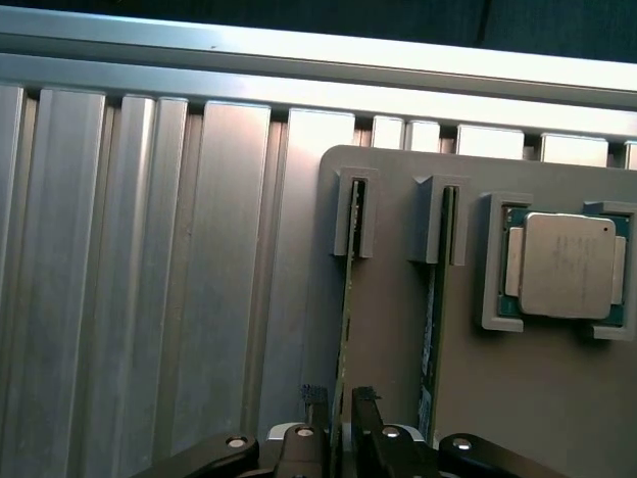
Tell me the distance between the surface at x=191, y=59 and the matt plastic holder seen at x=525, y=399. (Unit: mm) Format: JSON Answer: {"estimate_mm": 221}
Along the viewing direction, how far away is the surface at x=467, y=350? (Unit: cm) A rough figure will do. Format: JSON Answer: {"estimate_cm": 18}
